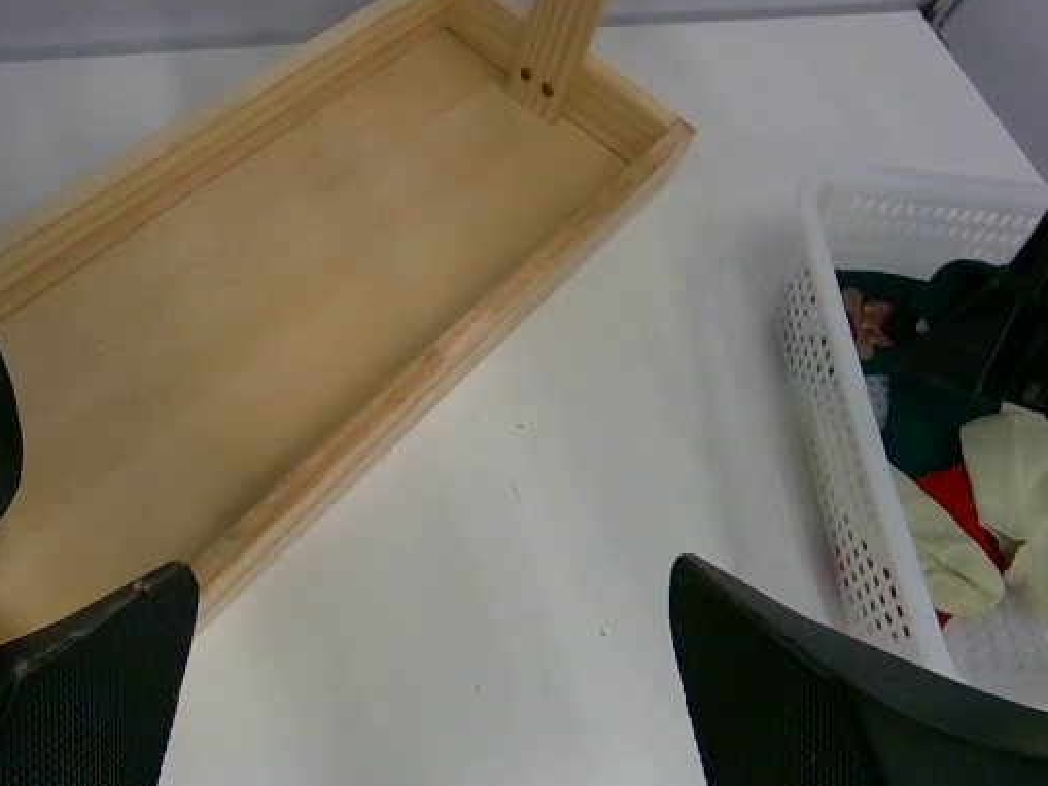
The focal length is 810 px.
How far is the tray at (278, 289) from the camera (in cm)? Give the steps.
True span ~ 24.0 cm
Opposite edges: (126, 156), (397, 438)
Span in the image = sqrt((397 - 126)**2 + (438 - 156)**2) = 391 px
Distance = focal length * true span / span in the image = 810 * 24.0 / 391 = 49.7 cm
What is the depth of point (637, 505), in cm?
50.2
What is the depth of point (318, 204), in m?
0.55
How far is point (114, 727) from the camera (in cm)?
11.0
